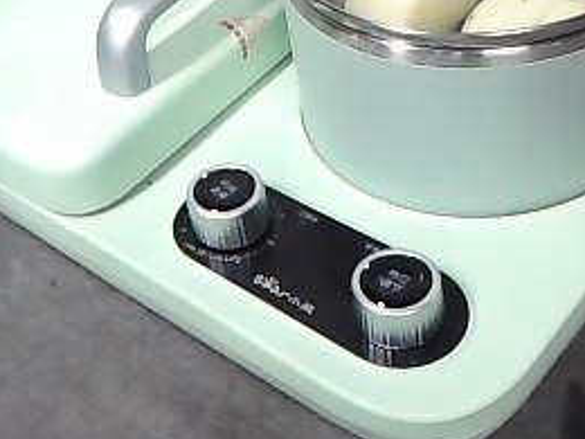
Operator: Say how far point (446, 307) is from point (338, 363). Give it in inches. Roughly is fine. Tell me briefly.
Robot: The straight-line distance between point (446, 307) and point (338, 363) is 2 inches.
Operator: Say how far point (379, 273) is from point (374, 431). Give it in inches. Roughly is fine. Tell me briefly.
Robot: The straight-line distance between point (379, 273) and point (374, 431) is 2 inches.
Operator: Say how far point (100, 338) is from point (430, 278). Give it in inches. Roughly is fine. Tell me briefly.
Robot: The straight-line distance between point (100, 338) and point (430, 278) is 7 inches.
Operator: Report the depth value at point (59, 251). Give it in inches. Roughly is fine. Tell me briefly.
Robot: Seen from the camera, point (59, 251) lies at a depth of 20 inches.
Operator: Need depth of point (338, 363) from the camera. Give it in inches. Roughly is fine. Tell me briefly.
Robot: Measured from the camera, point (338, 363) is 15 inches away.
